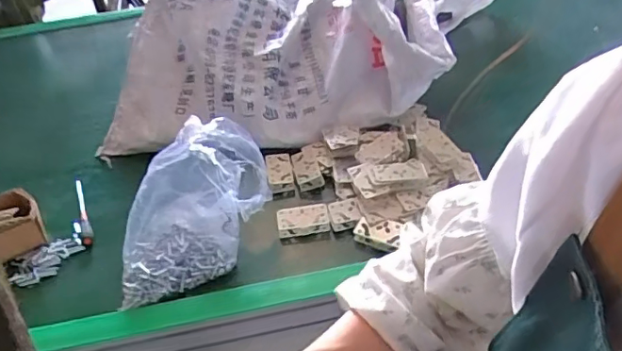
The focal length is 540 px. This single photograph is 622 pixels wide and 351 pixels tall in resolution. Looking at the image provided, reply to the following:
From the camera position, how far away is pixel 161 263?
0.78 meters

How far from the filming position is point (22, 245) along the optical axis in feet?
2.75

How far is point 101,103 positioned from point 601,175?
3.655 feet

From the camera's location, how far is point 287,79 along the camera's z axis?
1.01 metres

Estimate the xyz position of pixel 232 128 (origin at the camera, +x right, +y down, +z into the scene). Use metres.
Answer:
(-0.112, -0.067, 0.774)

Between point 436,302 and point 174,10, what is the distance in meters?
0.84

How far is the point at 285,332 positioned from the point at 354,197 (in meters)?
0.23

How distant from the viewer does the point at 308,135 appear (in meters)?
0.98

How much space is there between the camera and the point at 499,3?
4.311 feet

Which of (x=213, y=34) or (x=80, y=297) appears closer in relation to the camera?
(x=80, y=297)

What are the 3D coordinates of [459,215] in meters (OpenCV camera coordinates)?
(0.107, 0.029, 0.390)

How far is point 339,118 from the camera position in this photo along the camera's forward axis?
3.219ft

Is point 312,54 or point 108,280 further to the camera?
point 312,54

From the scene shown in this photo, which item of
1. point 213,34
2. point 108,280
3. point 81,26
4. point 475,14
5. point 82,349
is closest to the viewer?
point 82,349

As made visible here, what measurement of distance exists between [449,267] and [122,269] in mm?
542

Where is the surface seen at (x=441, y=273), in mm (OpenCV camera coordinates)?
(94, 70, 389)

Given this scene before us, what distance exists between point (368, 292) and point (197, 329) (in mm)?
391

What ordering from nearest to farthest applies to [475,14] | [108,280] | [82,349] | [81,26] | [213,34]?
[82,349] → [108,280] → [213,34] → [475,14] → [81,26]

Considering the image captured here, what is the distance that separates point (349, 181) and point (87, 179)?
0.47 metres

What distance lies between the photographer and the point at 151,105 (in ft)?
3.32

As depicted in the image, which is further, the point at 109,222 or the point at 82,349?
the point at 109,222

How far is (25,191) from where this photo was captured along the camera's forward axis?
883 millimetres

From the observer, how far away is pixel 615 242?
0.23m
